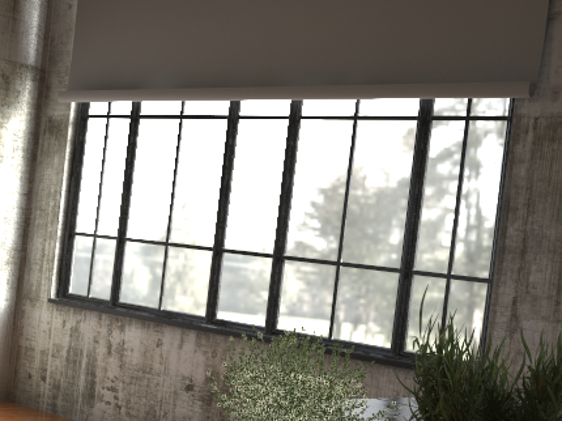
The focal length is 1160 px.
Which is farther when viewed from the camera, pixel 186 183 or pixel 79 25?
pixel 79 25

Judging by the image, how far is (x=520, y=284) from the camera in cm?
729

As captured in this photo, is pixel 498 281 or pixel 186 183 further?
pixel 186 183

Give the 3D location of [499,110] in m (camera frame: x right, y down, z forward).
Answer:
(1.38, -0.63, 7.63)

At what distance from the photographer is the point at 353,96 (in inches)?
317

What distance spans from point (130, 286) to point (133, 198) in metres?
0.75

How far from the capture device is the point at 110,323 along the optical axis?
958 centimetres

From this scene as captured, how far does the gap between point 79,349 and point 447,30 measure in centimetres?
418

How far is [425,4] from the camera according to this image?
25.9ft

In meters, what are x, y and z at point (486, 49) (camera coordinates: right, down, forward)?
(1.29, -1.01, 7.57)

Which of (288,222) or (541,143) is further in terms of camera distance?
(288,222)

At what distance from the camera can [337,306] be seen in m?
8.26

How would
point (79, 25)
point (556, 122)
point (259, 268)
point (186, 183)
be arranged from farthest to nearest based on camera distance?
1. point (79, 25)
2. point (186, 183)
3. point (259, 268)
4. point (556, 122)

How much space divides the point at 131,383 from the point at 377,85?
127 inches

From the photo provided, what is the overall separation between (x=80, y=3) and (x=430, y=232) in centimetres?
409

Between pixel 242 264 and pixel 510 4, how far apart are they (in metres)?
2.76

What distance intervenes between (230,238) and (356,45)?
1.79 metres

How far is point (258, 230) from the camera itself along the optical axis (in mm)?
8794

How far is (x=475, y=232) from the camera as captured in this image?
7645 mm

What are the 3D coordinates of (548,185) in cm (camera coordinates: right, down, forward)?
(160, -15, 725)

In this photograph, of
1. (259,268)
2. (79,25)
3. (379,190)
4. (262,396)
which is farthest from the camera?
(79,25)

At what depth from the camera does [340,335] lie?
8.22 meters

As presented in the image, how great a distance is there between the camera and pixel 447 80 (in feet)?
25.3
